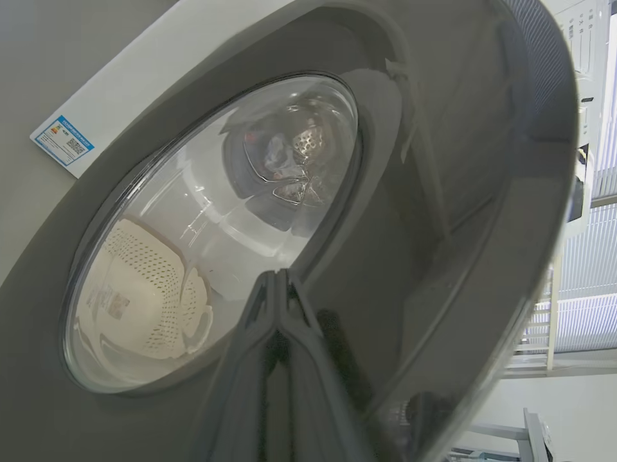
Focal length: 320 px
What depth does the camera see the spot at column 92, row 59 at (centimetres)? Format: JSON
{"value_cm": 60.7}
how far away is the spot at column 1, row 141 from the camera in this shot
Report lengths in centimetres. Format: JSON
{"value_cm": 44.9}
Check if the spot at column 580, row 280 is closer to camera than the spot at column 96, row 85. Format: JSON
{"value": false}
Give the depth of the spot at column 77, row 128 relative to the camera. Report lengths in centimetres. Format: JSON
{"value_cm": 44.1}
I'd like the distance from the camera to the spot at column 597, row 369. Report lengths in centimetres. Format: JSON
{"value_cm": 182.7}
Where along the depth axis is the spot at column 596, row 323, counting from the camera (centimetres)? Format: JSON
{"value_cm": 172.1}
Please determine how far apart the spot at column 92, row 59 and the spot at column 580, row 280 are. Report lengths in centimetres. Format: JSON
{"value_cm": 205.6}
